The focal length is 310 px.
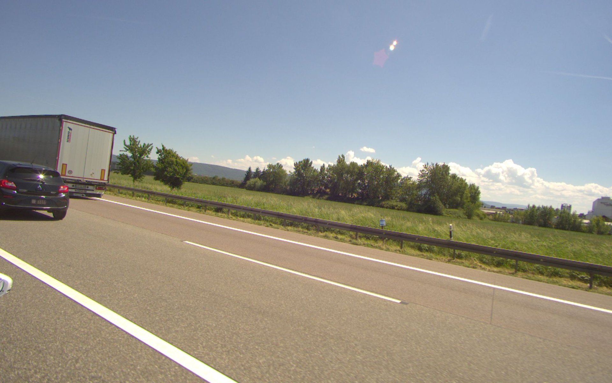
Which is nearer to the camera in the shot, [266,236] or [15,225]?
[15,225]

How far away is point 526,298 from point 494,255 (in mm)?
4126

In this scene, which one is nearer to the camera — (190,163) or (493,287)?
(493,287)

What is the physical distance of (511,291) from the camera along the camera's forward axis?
7668 mm

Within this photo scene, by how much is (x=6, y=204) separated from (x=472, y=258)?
1444 cm

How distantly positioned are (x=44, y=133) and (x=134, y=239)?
13527mm

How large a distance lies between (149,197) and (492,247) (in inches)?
836

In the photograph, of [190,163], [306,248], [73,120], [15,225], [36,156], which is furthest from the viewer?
[190,163]

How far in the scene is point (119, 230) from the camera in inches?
350

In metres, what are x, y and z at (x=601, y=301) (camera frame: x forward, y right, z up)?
(8.00, 7.46, -2.47)

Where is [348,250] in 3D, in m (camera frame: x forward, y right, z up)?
(11.14, 1.46, -1.71)

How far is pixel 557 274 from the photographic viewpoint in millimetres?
11576

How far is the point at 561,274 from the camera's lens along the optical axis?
11.5 meters

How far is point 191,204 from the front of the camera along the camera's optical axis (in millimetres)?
22255

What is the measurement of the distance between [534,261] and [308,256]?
7.66m

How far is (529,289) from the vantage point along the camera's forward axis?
828 centimetres

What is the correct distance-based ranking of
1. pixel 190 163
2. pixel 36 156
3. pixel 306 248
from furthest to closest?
pixel 190 163 → pixel 36 156 → pixel 306 248

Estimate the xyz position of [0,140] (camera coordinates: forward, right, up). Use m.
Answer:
(19.77, -19.31, 3.59)

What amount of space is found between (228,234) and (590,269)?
11.6 m

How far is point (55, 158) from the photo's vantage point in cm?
1557

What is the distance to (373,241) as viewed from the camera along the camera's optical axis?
1502cm

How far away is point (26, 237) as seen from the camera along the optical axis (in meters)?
6.62

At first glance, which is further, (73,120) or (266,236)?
(73,120)
